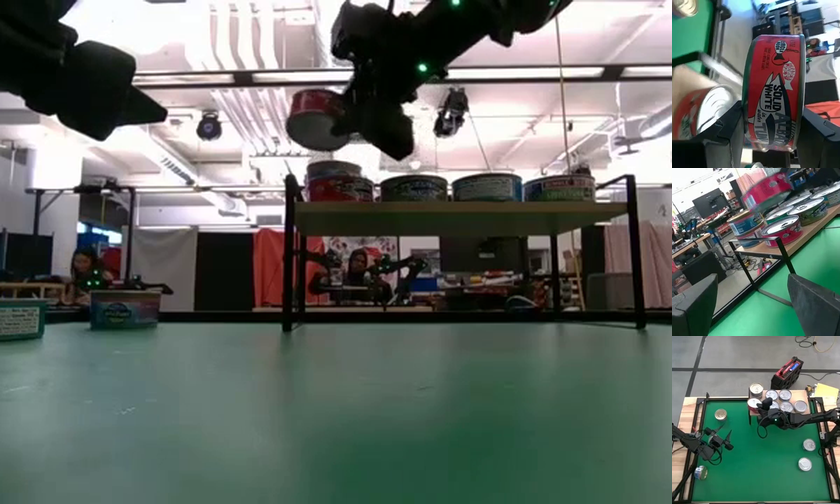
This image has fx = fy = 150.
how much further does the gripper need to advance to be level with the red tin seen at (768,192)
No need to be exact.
Something like 6 inches.
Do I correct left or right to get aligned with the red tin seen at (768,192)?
Right, as far as I can tell.
